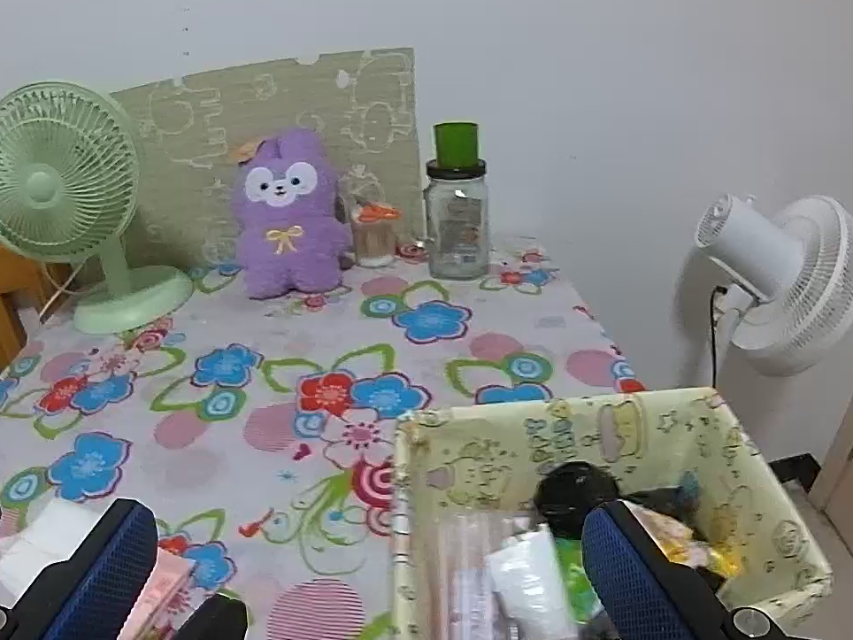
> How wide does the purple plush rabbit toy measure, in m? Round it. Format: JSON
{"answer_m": 0.13}
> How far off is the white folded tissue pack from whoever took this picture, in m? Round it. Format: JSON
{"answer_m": 0.32}
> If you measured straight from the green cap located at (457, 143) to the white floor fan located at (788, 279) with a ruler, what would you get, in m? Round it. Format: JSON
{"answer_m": 0.50}
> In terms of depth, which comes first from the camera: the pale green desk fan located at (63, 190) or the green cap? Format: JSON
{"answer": "pale green desk fan"}
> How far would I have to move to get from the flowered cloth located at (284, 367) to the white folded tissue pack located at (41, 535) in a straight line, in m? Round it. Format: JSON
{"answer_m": 0.28}
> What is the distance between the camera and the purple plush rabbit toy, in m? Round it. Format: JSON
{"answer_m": 0.63}
